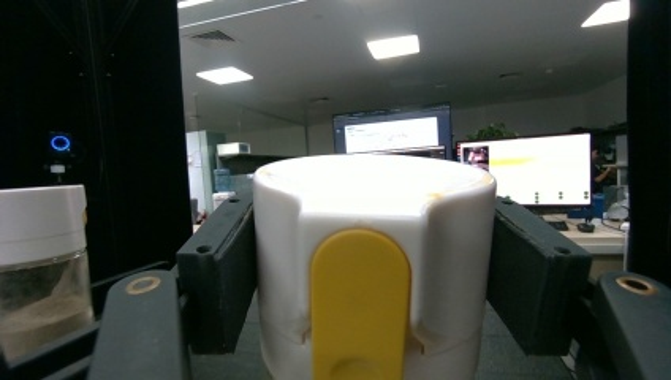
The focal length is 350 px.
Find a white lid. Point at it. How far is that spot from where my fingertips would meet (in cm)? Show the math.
Where the fingertips would meet: pixel (362, 210), depth ~ 11.2 cm
White lid: pixel (43, 211), depth ~ 19.6 cm
Ahead = object depth - fingertip depth = 19.6 - 11.2 = 8.4 cm
Right of the fingertips ~ -17.6 cm
Down from the fingertips ~ 0.6 cm
Distance = sqrt(ahead**2 + right**2 + down**2) = sqrt(8.4**2 + (-17.6)**2 + 0.6**2) = 19.5 cm
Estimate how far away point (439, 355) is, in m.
0.07
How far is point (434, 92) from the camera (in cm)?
537.0
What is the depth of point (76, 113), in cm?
121.2
